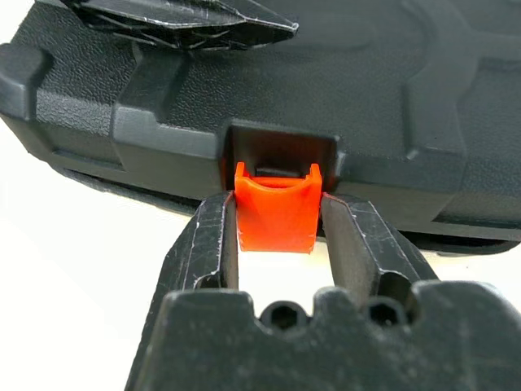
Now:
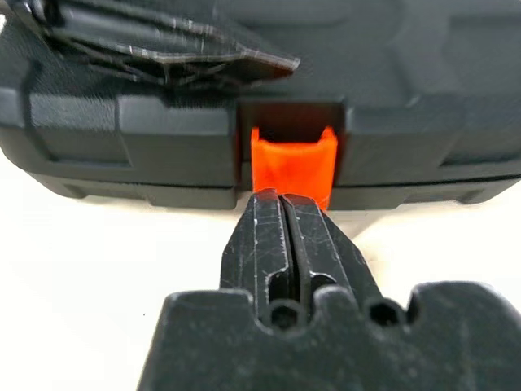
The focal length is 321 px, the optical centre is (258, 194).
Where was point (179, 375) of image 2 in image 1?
on the gripper
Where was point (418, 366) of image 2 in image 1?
on the gripper
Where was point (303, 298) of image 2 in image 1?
on the gripper
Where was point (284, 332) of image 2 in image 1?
on the gripper
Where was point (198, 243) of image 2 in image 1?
hidden
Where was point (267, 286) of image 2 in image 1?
on the gripper
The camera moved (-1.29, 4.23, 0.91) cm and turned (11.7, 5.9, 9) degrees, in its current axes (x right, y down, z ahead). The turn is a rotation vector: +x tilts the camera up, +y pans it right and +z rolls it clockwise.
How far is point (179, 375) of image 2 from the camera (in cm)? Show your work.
In image 1: it moves with the camera, so can't triangulate
Depth by eye ~ 4.0 cm
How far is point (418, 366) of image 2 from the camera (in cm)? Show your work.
In image 1: it moves with the camera, so can't triangulate
Depth by eye ~ 4.1 cm
